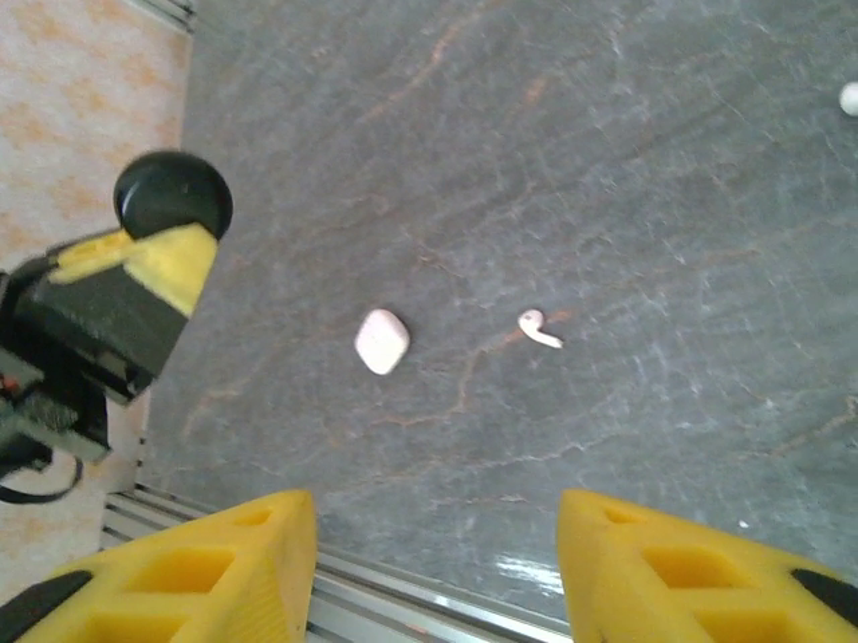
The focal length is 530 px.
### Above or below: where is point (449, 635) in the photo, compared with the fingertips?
below

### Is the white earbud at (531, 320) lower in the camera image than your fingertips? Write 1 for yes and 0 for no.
0

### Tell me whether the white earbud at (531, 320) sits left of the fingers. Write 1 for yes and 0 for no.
0

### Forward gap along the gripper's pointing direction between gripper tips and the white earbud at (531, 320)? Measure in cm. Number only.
24.8

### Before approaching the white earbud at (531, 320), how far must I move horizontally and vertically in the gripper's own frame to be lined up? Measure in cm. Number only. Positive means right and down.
6.5, 8.4

